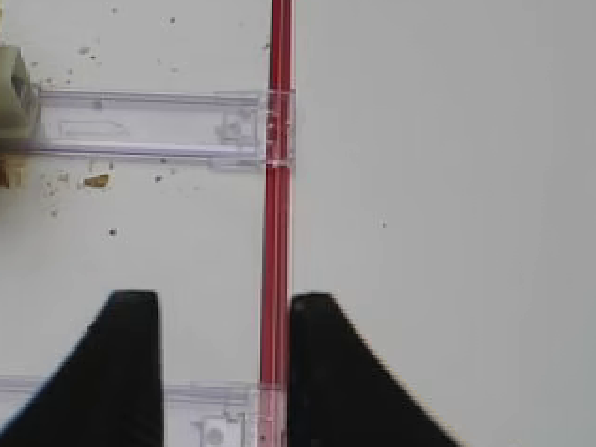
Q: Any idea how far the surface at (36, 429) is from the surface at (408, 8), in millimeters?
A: 392
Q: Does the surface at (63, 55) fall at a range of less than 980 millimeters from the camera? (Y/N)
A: Y
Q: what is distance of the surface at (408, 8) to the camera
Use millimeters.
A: 449
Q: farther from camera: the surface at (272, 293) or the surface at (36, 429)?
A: surface at (272, 293)
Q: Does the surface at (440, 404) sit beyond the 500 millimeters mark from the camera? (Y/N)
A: N
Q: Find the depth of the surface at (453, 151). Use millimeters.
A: 409
